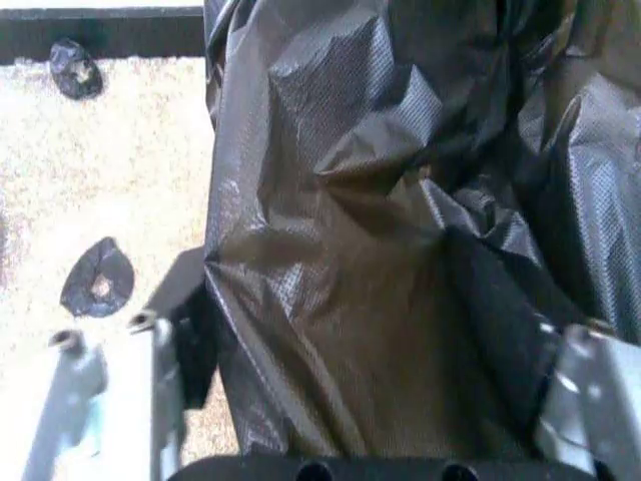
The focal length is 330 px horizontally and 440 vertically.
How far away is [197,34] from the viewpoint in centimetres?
38.7
